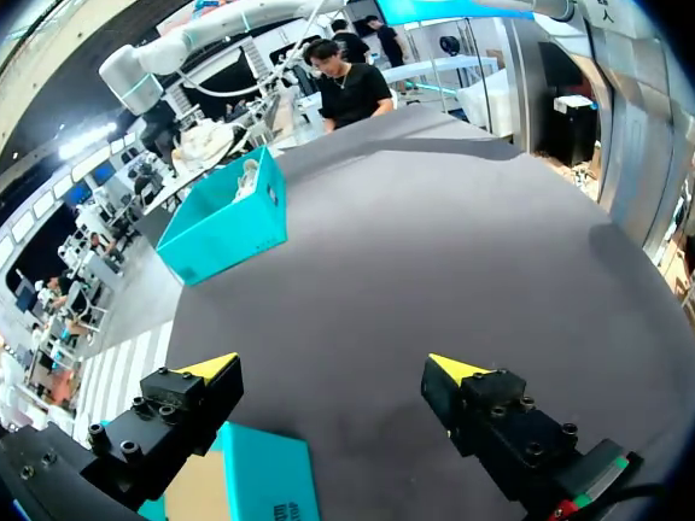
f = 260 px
Distance of pixel x=123, y=259 from the lens? In centimetres, please. Leave out the unit. Answer: 361.9
Under 86 cm from the camera, pixel x=228, y=132? Write 1 for yes and 0 for no. Answer: 1
Pixel x=377, y=181 and pixel x=352, y=69: which of them is farther from the lens? Answer: pixel x=352, y=69
Depth to pixel x=337, y=431, please. In centimetres, please. Leave out the unit. Answer: 25.9
How far from the camera would you say pixel x=235, y=189 is? In centimetres, please. Leave out the unit. Answer: 79.8
